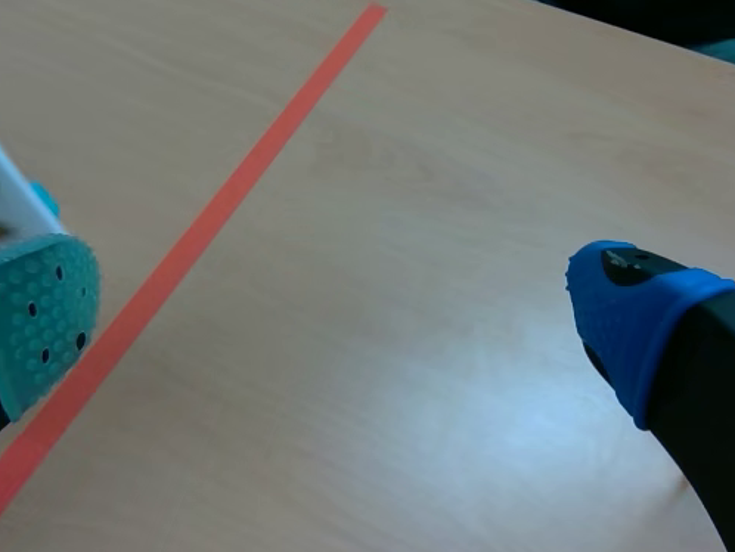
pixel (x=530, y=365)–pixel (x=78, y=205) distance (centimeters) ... 33
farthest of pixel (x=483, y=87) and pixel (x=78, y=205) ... pixel (x=483, y=87)
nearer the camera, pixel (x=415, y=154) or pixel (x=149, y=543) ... pixel (x=149, y=543)
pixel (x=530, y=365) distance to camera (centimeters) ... 38
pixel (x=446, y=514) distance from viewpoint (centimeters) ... 33
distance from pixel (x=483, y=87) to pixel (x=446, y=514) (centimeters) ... 37
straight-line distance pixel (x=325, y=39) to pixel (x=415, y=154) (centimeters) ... 16
